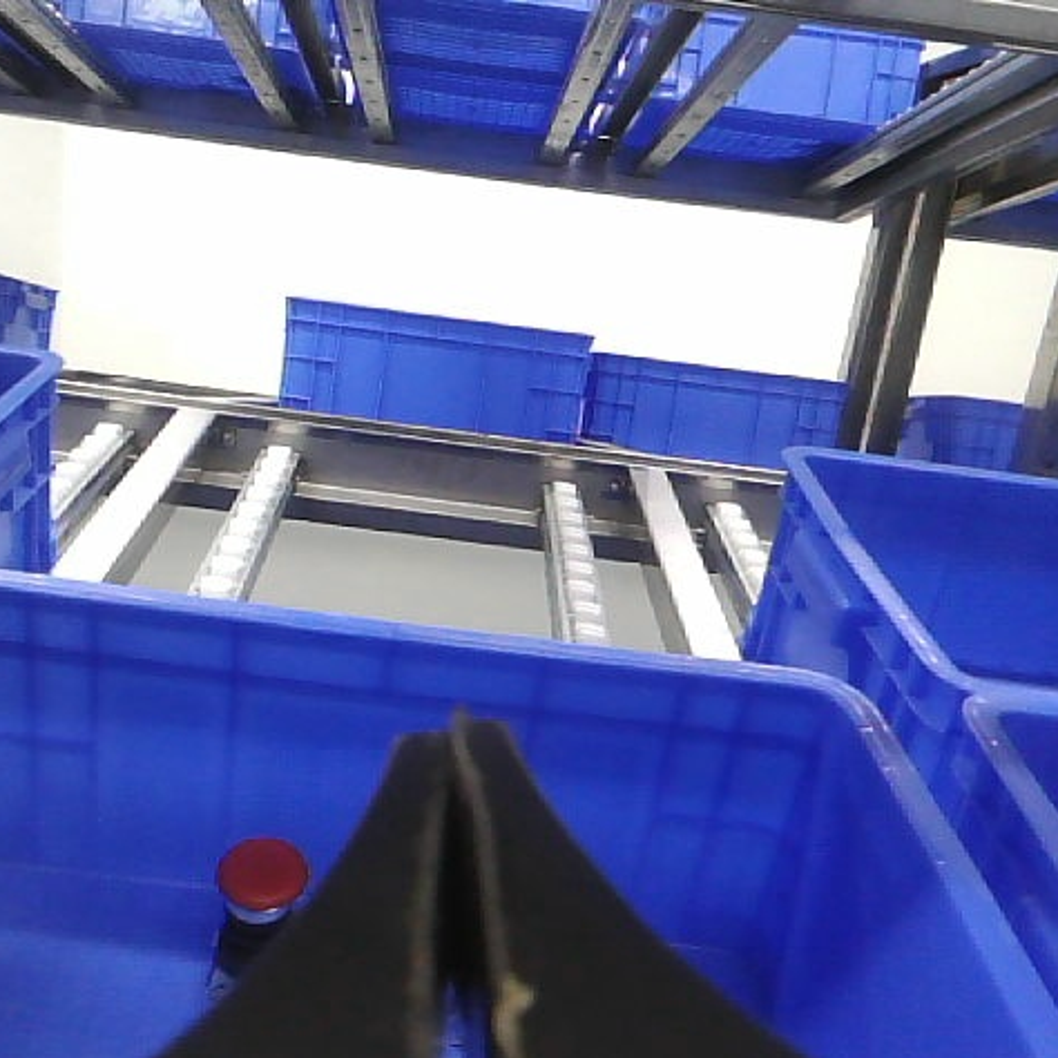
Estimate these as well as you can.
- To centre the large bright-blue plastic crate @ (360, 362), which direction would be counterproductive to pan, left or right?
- right
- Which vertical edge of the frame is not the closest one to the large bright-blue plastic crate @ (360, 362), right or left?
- right
